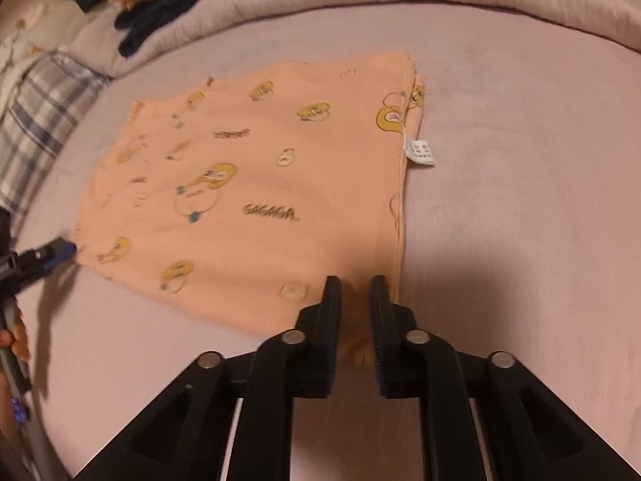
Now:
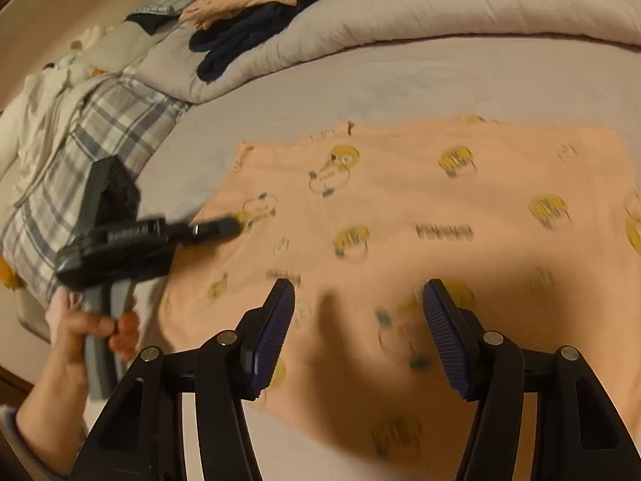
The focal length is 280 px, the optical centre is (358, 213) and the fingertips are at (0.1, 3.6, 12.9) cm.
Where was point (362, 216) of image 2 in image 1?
[195, 137]
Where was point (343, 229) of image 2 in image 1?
[182, 147]
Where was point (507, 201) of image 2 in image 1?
[284, 111]
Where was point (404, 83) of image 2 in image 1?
[262, 46]
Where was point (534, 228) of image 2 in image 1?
[297, 124]
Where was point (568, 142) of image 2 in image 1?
[353, 67]
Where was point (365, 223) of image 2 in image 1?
[191, 140]
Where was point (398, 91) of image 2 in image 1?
[254, 53]
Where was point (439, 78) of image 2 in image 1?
[288, 40]
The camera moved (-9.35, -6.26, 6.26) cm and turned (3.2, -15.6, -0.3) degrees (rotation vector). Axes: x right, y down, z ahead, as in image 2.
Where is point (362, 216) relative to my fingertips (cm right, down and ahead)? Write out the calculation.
Match in image 1: (195, 137)
Lens distortion: too large to triangulate
Estimated depth: about 19.4 cm
Right of the camera = (x - centre x) * depth / focal length = (362 - 358) * 19.4 / 280 = 0.3 cm
Down from the camera = (y - centre y) * depth / focal length = (216 - 213) * 19.4 / 280 = 0.2 cm
From the fingertips = (right, down, depth) - fingertips = (0.3, 0.2, 19.4) - (0.1, 3.6, 12.9) = (0.2, -3.4, 6.5) cm
Would the fingertips close on that exact spot? no
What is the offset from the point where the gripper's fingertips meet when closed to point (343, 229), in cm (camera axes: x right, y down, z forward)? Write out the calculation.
Match in image 1: (182, 147)
Lens distortion: too large to triangulate
Estimated depth: about 19.4 cm
Right of the camera = (x - centre x) * depth / focal length = (343 - 358) * 19.4 / 280 = -1.0 cm
Down from the camera = (y - centre y) * depth / focal length = (229 - 213) * 19.4 / 280 = 1.1 cm
From the fingertips = (right, down, depth) - fingertips = (-1.0, 1.1, 19.4) - (0.1, 3.6, 12.9) = (-1.1, -2.5, 6.5) cm
Would the fingertips close on that exact spot? no
